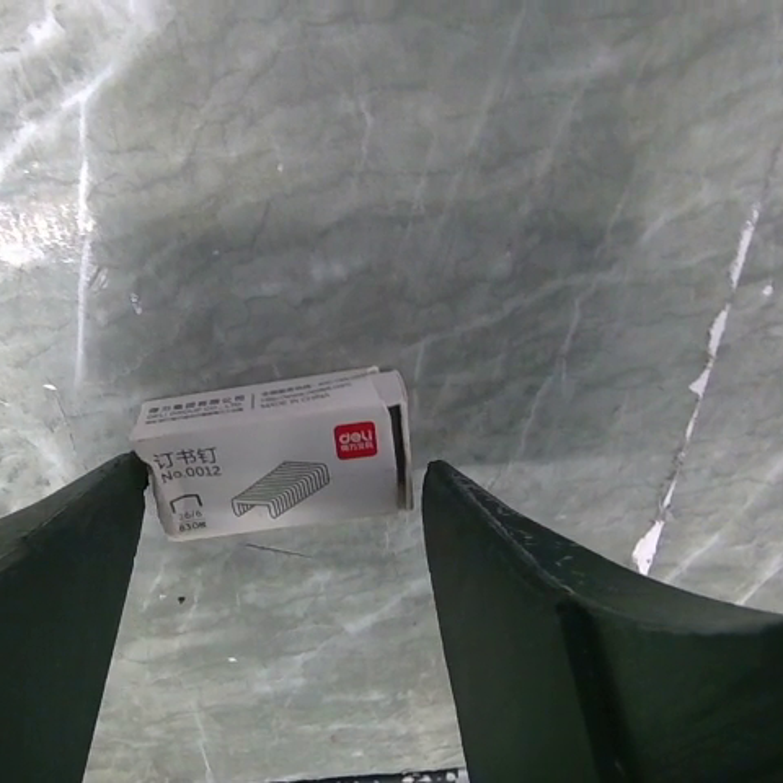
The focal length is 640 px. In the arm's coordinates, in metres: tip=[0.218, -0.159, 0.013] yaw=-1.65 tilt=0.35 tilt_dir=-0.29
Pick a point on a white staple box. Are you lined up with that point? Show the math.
White staple box: at (271, 449)
Spot straight below the gripper: (282, 471)
Gap right in the image: about -0.002 m
Gap up in the image: about 0.014 m
Image right, in the arm's axes = (cos(yaw), sin(yaw)) = (cos(-1.65), sin(-1.65)) = (-0.079, -0.997)
Image up, in the arm's axes = (-sin(yaw), cos(yaw)) = (0.997, -0.079)
Move = gap right * image right + gap up * image up = -0.002 * (-0.079, -0.997) + 0.014 * (0.997, -0.079) = (0.014, 0.001) m
Target = tip + move = (0.218, -0.159) + (0.014, 0.001) = (0.232, -0.158) m
Length of the move = sqrt(0.014^2 + 0.001^2) = 0.014 m
Lined up (within 0.02 m)? 0.014 < 0.02, so yes
